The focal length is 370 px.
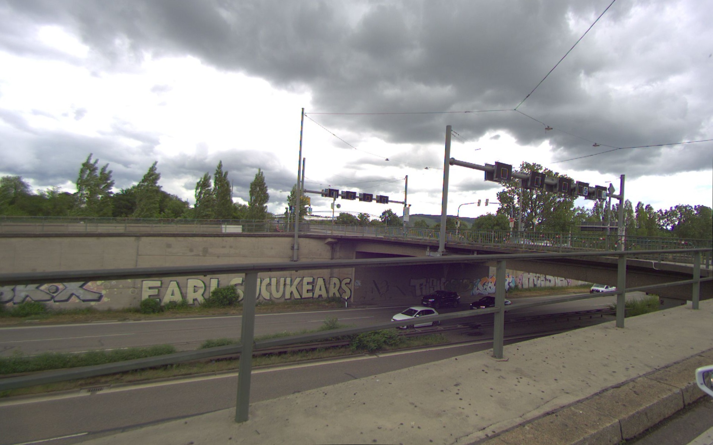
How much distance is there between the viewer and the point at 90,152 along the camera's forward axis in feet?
121

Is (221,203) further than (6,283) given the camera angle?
Yes

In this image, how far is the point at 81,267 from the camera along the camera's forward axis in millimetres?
27067

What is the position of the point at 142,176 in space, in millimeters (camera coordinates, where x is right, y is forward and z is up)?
(-22921, 38582, 4969)

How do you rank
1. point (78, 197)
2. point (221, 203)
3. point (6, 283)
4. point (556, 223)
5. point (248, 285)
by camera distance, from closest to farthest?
point (6, 283) → point (248, 285) → point (78, 197) → point (221, 203) → point (556, 223)

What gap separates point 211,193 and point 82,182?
47.6ft

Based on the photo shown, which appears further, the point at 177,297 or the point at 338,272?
the point at 338,272

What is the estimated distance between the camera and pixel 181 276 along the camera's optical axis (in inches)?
1198

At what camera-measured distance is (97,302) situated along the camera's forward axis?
1084 inches

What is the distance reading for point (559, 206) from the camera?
7853 cm

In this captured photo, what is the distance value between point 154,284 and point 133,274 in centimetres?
167

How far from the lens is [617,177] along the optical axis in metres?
38.2

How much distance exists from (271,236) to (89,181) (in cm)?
1902

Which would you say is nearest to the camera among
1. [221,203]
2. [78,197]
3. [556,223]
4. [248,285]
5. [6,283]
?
[6,283]

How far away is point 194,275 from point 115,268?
5.66 m

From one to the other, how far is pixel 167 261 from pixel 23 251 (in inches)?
351

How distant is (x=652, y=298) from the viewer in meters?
36.0

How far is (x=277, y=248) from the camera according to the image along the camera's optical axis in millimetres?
34597

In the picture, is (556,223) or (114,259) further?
(556,223)

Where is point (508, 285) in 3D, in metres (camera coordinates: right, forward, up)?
(21.50, 52.70, -8.33)

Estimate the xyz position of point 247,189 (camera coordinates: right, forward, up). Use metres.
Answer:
(-13.74, 44.95, 4.26)

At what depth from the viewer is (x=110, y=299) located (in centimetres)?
2800

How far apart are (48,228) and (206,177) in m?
14.9
